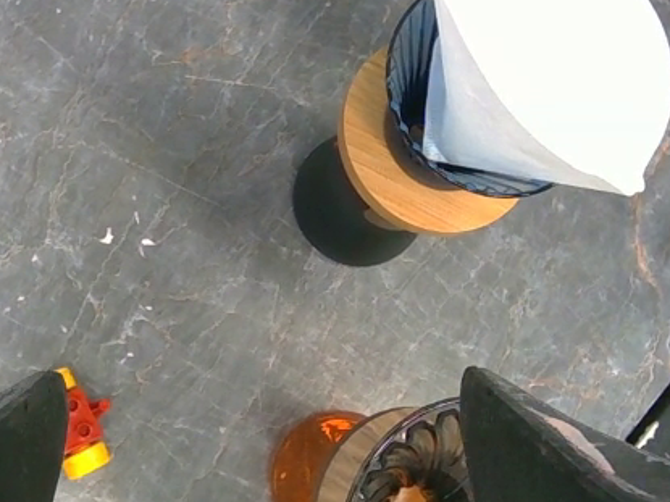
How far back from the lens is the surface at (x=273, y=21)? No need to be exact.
0.49 m
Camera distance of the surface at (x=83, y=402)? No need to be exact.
0.38 m
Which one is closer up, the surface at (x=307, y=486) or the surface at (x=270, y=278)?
the surface at (x=307, y=486)
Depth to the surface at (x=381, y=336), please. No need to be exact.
0.47 m
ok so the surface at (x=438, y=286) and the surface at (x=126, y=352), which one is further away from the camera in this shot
the surface at (x=438, y=286)
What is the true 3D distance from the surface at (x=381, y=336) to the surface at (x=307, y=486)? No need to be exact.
0.12 m
